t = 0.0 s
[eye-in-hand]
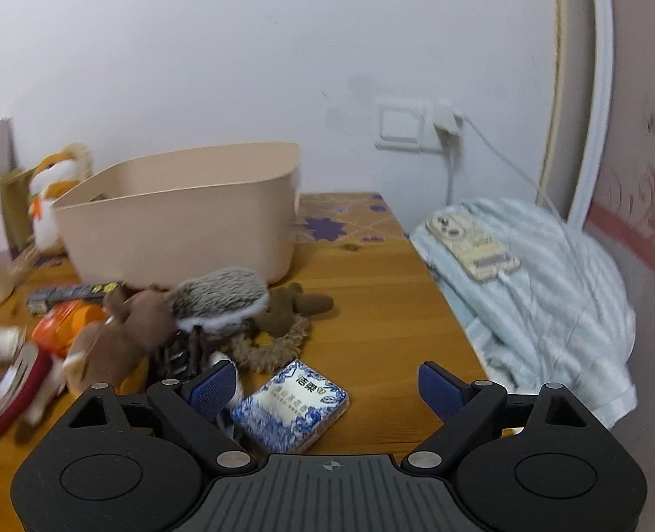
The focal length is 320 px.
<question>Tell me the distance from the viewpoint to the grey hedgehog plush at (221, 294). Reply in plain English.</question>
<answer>The grey hedgehog plush at (221, 294) has a depth from the camera of 23.7 cm.</answer>
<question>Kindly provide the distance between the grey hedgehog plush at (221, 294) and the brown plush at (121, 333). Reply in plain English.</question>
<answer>As the crow flies, the grey hedgehog plush at (221, 294) to the brown plush at (121, 333) is 8.2 cm.</answer>
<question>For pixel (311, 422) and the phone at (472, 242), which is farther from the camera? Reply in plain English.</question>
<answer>In this photo, of pixel (311, 422) and the phone at (472, 242), the more distant one is the phone at (472, 242).</answer>
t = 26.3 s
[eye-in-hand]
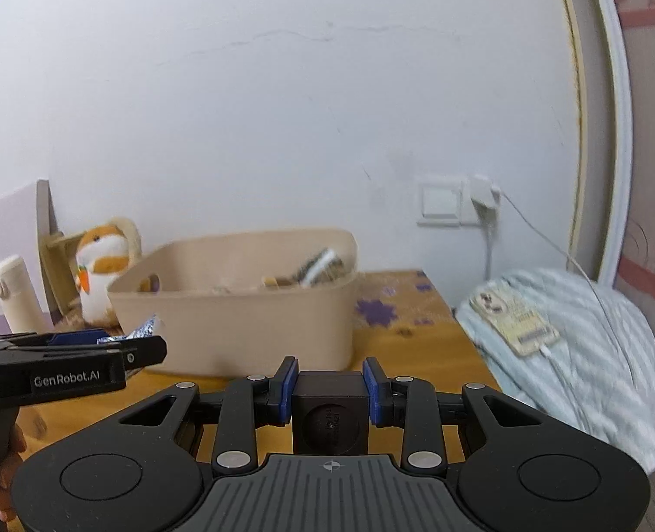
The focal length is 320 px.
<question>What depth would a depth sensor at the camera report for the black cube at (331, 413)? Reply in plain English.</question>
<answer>The range from the camera to the black cube at (331, 413) is 10.3 cm.</answer>
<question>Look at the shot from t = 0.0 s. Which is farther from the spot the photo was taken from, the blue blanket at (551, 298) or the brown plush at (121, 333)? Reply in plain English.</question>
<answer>Comparing the blue blanket at (551, 298) with the brown plush at (121, 333), the object at greater depth is the blue blanket.</answer>
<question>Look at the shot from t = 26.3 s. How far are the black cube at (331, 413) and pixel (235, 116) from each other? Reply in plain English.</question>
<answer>As the crow flies, the black cube at (331, 413) to pixel (235, 116) is 54.2 cm.</answer>
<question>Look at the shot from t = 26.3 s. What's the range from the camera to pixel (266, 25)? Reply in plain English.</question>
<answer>Pixel (266, 25) appears at a camera distance of 45.0 cm.</answer>
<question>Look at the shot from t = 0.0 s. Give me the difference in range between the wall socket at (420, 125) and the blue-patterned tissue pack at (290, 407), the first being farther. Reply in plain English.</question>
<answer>Relative to the camera, the wall socket at (420, 125) is deeper than the blue-patterned tissue pack at (290, 407) by 34.8 cm.</answer>
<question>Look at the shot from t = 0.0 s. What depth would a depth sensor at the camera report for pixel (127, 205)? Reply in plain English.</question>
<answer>The distance between the lens and pixel (127, 205) is 25.8 cm.</answer>
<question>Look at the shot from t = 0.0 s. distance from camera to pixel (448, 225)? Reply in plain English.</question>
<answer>From where the picture was taken, pixel (448, 225) is about 47.4 cm away.</answer>
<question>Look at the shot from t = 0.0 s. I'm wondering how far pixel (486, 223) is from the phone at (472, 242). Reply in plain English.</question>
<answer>The distance from the phone at (472, 242) to pixel (486, 223) is 6.8 cm.</answer>
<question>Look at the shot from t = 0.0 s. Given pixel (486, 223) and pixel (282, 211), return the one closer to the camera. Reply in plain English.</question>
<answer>Of pixel (486, 223) and pixel (282, 211), the camera is closer to pixel (282, 211).</answer>
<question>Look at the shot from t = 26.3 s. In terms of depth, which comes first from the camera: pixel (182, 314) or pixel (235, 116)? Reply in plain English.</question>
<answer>Of the two, pixel (182, 314) and pixel (235, 116), the one nearest the camera is pixel (182, 314).</answer>
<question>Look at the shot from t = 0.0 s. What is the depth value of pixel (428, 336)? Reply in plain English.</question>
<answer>The scene depth at pixel (428, 336) is 27.5 cm.</answer>
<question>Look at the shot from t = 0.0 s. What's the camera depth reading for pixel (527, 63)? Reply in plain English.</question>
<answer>The distance from the camera to pixel (527, 63) is 46.8 cm.</answer>
